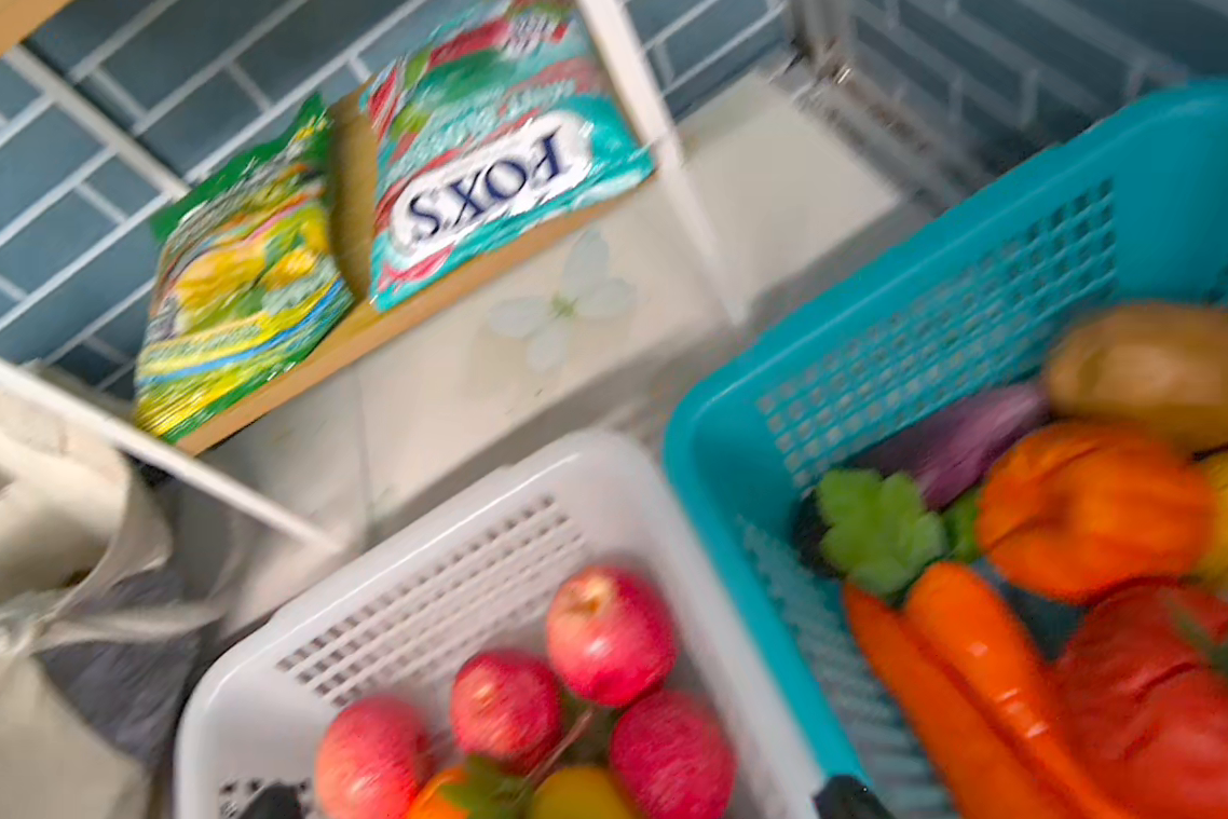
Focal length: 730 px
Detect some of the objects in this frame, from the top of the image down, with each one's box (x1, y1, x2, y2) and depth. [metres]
yellow candy bag: [136, 96, 353, 441]; 0.363 m
orange pumpkin: [977, 421, 1217, 605]; 0.269 m
red apple: [546, 567, 678, 708]; 0.334 m
red apple: [450, 649, 562, 773]; 0.348 m

